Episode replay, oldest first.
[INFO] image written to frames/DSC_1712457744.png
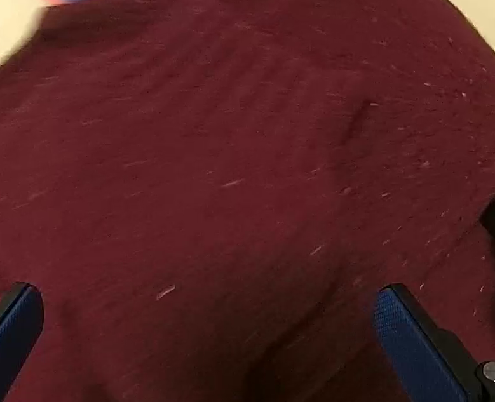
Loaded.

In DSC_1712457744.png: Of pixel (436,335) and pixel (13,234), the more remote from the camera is pixel (13,234).
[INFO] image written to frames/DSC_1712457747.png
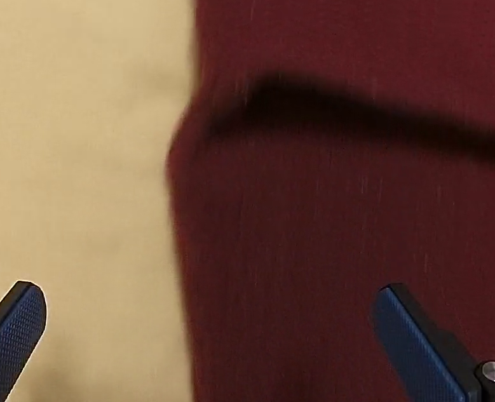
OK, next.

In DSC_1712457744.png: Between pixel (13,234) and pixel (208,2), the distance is 14.2 centimetres.
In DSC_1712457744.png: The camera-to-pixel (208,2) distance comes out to 17.2 centimetres.
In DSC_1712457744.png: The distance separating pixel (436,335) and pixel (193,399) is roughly 9.5 centimetres.
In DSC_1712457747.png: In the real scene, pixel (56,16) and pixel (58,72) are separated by 5.8 centimetres, point to point.
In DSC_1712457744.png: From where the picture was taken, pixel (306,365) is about 14.3 centimetres away.
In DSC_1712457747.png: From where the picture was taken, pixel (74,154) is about 20.7 centimetres away.
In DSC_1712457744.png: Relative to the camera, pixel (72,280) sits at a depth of 14.1 centimetres.
